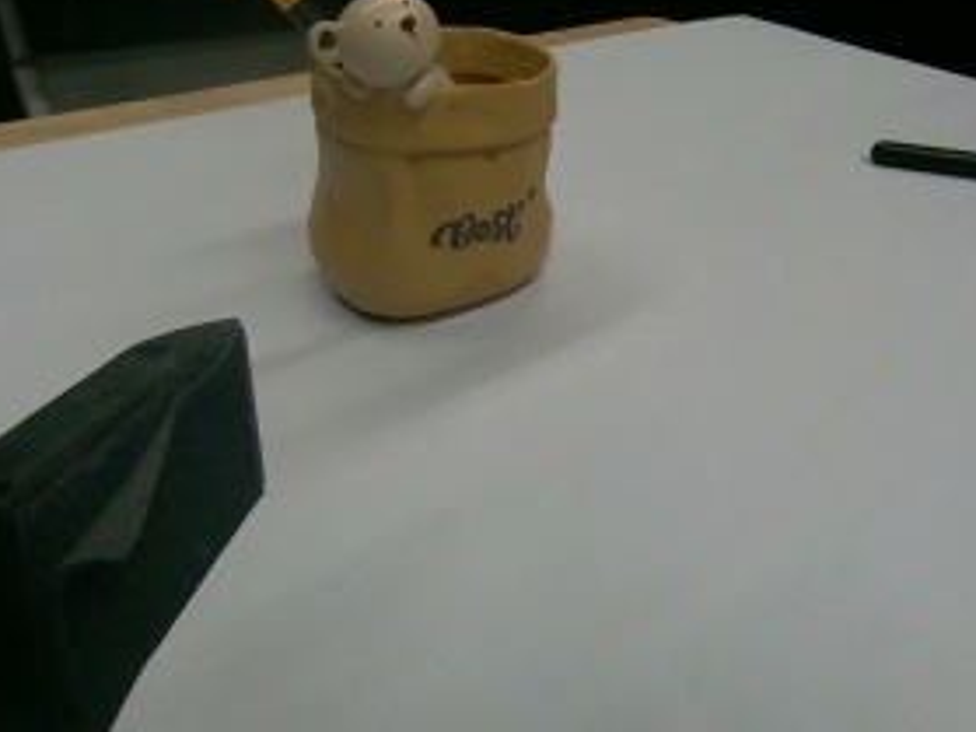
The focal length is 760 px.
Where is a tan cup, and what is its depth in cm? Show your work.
Pixel: (432, 208)
Edge pixels: (321, 170), (544, 176)
Size in pixels = √((544 - 321)² + (176 - 170)²) = 223 px
True size ≈ 7.1 cm
Distance from the camera = focal length · true size / size in pixels = 760 · 7.1 / 223 = 24.2 cm
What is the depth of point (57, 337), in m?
0.23
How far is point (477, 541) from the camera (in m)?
0.18
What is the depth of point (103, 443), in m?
0.07
